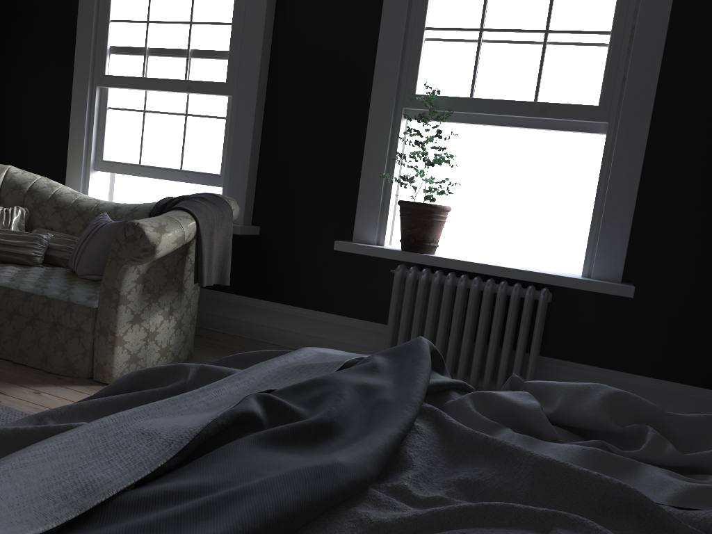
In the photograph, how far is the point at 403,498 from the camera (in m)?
1.12

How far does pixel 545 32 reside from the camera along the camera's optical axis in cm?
400

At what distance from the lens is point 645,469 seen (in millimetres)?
1272

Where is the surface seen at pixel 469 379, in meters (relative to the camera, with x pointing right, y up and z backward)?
(0.76, -0.67, -4.12)

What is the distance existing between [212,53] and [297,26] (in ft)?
2.39

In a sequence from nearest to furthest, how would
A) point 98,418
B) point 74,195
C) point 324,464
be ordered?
point 324,464
point 98,418
point 74,195

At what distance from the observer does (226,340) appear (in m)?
4.85

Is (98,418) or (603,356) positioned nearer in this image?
(98,418)

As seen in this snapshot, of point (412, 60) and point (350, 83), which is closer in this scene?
point (412, 60)

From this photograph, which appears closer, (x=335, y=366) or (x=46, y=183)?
(x=335, y=366)

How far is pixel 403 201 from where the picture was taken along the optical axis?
4189 mm

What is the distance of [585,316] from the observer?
412cm

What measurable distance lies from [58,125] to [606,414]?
5.60m

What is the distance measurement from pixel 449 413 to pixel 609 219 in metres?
2.78

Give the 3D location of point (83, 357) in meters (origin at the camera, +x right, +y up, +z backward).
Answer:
(-1.56, -0.45, -3.52)

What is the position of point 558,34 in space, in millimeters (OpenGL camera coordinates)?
(1309, 1582, -3982)

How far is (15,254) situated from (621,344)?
4.20m

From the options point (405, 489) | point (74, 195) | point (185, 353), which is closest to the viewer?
point (405, 489)

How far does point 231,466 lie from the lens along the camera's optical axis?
3.44ft

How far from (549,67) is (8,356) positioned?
3.82 meters

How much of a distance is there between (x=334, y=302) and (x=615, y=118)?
2330mm

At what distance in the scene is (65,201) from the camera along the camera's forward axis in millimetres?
4833

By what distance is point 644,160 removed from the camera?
155 inches
